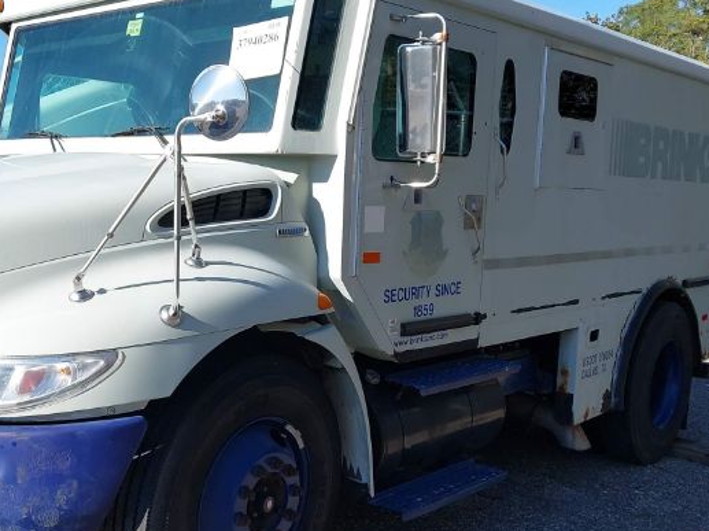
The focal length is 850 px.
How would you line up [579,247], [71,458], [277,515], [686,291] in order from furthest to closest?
[686,291]
[579,247]
[277,515]
[71,458]

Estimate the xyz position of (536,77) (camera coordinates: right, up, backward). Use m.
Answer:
(1.04, 1.07, -5.03)

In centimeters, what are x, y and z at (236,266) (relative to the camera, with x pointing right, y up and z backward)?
(-47, -1, -333)

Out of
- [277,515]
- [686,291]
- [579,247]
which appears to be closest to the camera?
[277,515]

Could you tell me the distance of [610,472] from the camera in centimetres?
605

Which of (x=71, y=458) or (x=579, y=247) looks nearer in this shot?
(x=71, y=458)

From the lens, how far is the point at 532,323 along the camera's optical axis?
513 centimetres

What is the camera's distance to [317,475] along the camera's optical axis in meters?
3.62

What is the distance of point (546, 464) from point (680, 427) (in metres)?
1.37

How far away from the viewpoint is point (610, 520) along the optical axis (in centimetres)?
505

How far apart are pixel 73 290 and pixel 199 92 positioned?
88cm

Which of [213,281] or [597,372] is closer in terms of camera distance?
[213,281]

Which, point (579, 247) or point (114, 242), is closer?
point (114, 242)

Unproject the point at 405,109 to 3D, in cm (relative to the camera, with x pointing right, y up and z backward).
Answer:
(22, 68, -377)

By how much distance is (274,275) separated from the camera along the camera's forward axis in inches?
135

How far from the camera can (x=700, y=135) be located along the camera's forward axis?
6.95m

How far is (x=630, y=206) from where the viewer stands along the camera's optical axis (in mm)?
6056

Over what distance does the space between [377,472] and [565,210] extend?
2.19 metres

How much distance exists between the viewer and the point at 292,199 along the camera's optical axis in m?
3.74

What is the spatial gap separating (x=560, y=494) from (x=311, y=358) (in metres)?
2.54

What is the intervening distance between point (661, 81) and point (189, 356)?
4688 mm

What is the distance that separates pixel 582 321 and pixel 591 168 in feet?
3.22

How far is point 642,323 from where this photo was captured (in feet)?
20.5
